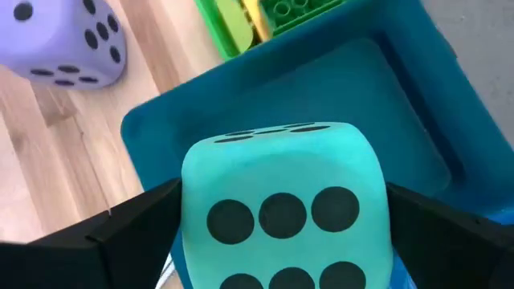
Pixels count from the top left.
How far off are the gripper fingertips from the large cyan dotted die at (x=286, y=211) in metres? 0.020m.
